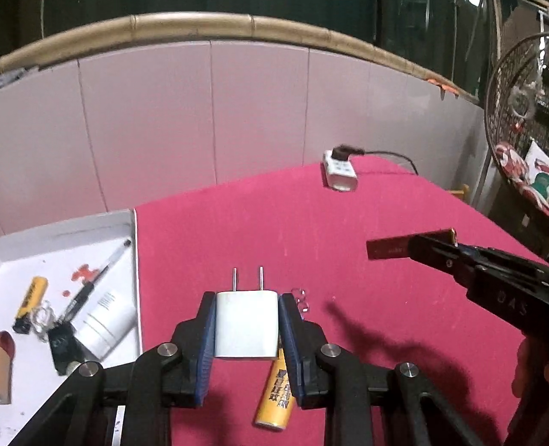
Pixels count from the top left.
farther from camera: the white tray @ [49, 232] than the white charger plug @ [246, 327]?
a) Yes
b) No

a

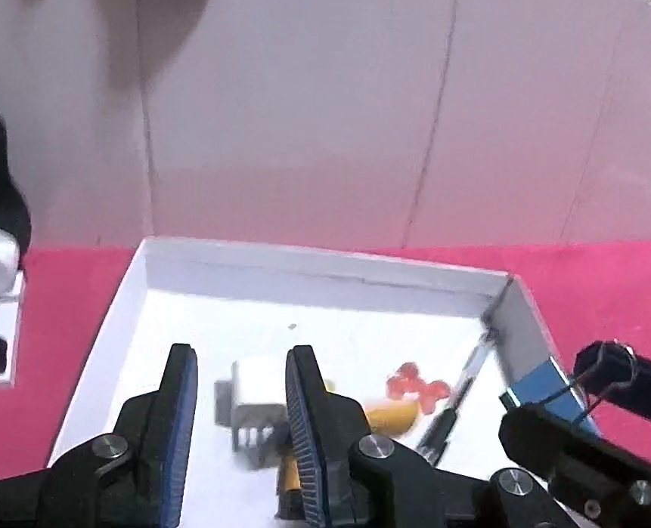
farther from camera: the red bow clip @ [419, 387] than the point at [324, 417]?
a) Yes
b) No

a

